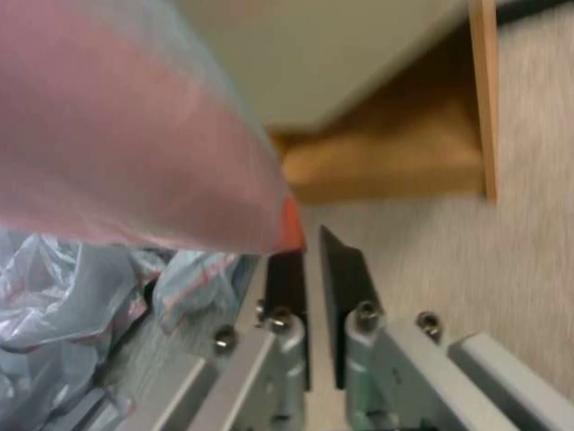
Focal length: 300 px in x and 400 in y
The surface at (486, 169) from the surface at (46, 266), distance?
86.0 centimeters
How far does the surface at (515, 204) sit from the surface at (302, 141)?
39.9 centimeters
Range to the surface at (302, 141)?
66.2 centimeters
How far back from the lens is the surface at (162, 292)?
58.6 centimeters
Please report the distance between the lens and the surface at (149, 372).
64.2 centimeters
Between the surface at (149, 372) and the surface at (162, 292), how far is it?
16.3 centimeters
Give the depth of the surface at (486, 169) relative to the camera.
43.1 centimeters
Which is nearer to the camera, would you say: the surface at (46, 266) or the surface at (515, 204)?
the surface at (515, 204)
